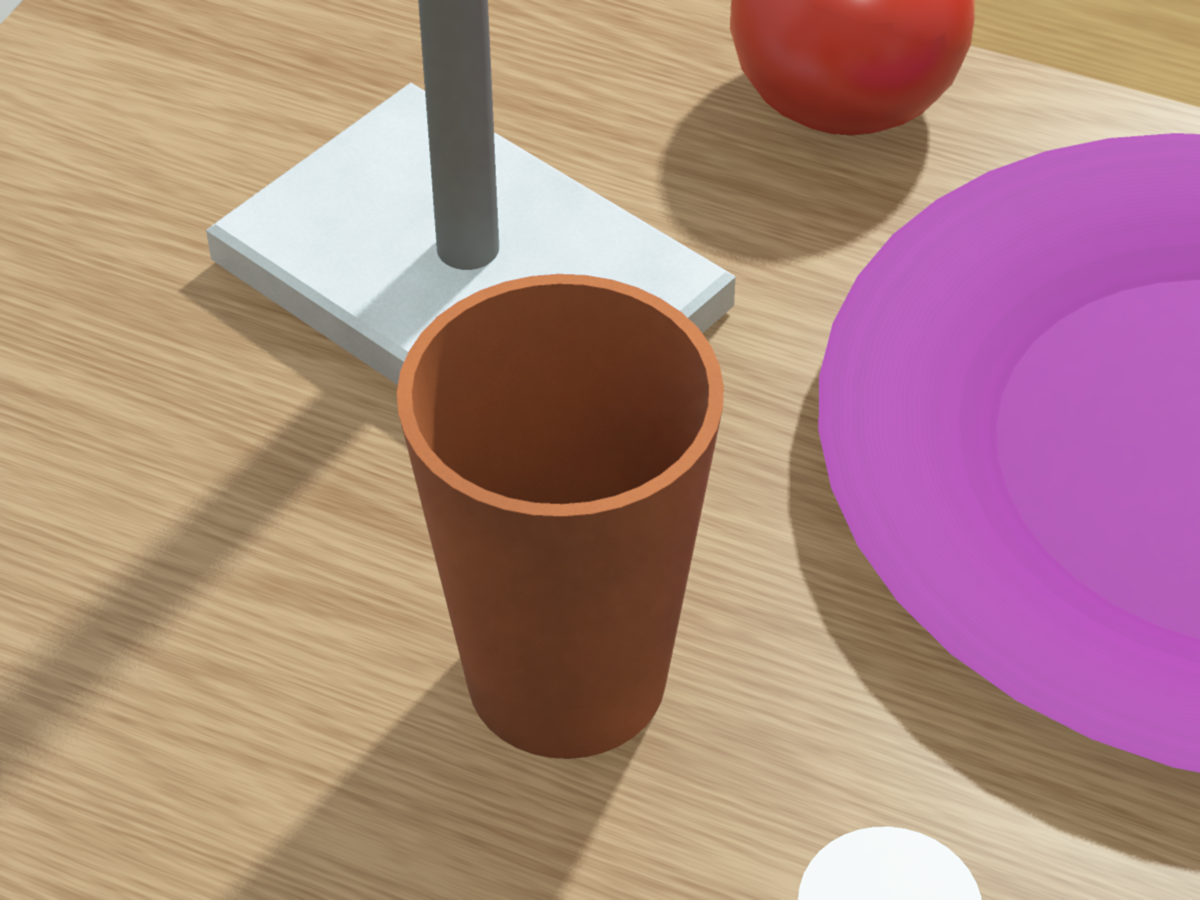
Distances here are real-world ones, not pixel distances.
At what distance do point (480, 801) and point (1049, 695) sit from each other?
0.130 metres

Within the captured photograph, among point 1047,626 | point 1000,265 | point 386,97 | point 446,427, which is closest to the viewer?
point 446,427

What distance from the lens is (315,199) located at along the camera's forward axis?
0.661m

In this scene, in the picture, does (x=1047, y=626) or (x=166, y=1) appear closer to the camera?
(x=1047, y=626)

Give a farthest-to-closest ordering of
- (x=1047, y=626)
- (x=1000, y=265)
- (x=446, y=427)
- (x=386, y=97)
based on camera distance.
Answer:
(x=386, y=97) > (x=1000, y=265) > (x=1047, y=626) > (x=446, y=427)

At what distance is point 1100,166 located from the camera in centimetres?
67.0

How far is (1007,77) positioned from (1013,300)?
0.326 ft

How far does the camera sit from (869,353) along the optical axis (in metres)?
0.625

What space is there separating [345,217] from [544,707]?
0.174m

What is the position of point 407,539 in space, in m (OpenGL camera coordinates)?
(-0.047, -0.022, -0.604)

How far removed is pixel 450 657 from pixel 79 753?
0.289 feet

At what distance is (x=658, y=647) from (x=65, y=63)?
29.3cm

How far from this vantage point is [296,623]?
0.587 meters

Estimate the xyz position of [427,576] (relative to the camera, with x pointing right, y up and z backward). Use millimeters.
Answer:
(-42, -31, -596)

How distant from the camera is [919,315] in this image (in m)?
0.636

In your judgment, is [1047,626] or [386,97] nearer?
[1047,626]

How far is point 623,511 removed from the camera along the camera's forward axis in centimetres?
48.3

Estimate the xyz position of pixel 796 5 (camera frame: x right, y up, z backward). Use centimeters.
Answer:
(5.2, 11.9, -65.7)

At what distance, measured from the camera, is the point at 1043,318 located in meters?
0.645

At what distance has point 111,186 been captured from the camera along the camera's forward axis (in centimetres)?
68.6

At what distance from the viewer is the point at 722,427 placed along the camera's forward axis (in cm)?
62.7

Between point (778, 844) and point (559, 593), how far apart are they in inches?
3.43

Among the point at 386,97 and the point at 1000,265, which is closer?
the point at 1000,265
